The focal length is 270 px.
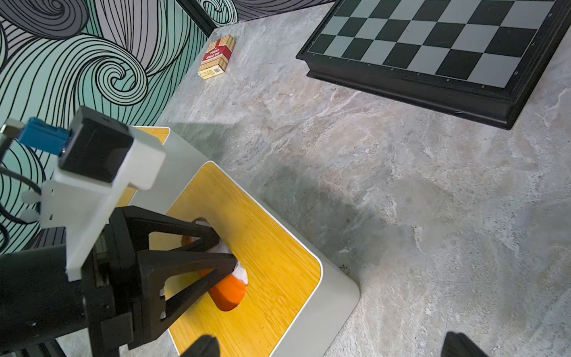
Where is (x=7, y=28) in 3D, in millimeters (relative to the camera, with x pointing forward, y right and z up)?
(602, -504, 256)

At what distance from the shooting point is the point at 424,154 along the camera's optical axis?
28.2 centimetres

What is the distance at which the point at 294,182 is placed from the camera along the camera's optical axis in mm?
367

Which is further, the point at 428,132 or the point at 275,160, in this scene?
the point at 275,160

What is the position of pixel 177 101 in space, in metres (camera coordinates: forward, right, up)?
(0.704, -0.249, 0.169)

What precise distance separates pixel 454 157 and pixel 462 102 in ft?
0.183

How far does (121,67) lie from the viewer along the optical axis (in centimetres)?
73.3

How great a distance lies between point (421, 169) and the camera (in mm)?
276

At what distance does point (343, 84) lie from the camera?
387 mm

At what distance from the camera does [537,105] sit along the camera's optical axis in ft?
0.783

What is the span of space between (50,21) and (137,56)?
155 mm

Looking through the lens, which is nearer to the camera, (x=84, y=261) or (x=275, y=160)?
(x=84, y=261)

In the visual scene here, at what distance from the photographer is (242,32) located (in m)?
0.645

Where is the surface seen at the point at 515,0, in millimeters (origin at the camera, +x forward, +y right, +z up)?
(261, 242, 176)

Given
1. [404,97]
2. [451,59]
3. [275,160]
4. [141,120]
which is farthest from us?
[141,120]

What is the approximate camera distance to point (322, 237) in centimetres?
30.7

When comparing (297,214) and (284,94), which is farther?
(284,94)

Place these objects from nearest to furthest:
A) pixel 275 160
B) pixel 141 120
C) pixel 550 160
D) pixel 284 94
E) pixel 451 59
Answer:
pixel 550 160 < pixel 451 59 < pixel 275 160 < pixel 284 94 < pixel 141 120

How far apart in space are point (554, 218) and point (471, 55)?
167 mm

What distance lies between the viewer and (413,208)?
26.3 cm

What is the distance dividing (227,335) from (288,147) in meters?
0.242

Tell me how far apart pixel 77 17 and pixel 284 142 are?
571mm

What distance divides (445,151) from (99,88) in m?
0.753
